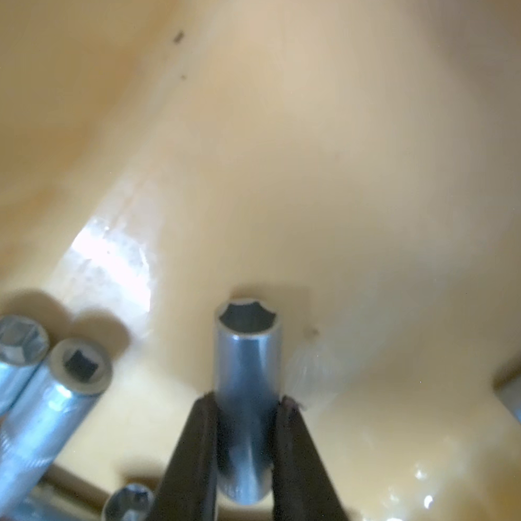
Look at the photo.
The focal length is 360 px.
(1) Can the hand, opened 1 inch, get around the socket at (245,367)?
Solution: Yes.
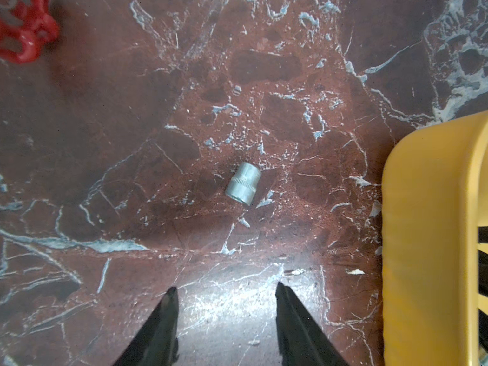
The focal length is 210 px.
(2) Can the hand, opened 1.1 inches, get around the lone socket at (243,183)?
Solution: Yes.
